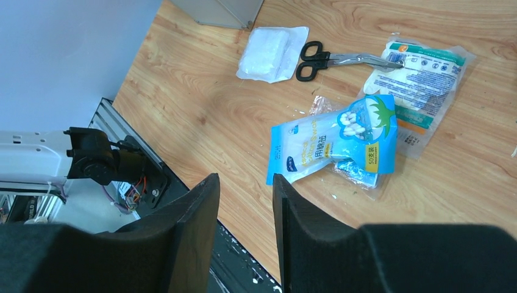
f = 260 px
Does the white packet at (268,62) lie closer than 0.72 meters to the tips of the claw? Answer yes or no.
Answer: Yes.
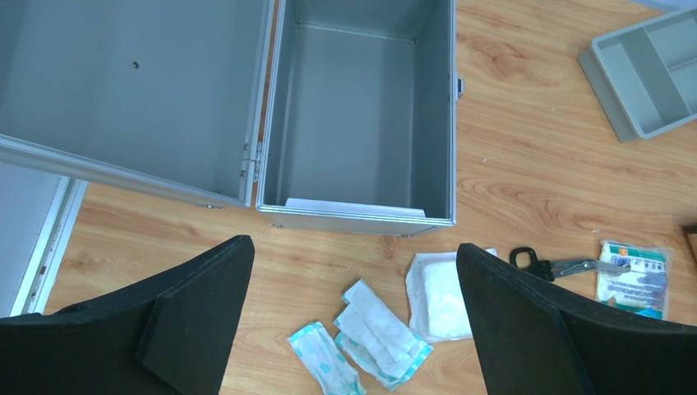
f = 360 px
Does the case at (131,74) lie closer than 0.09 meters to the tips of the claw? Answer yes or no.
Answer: No.
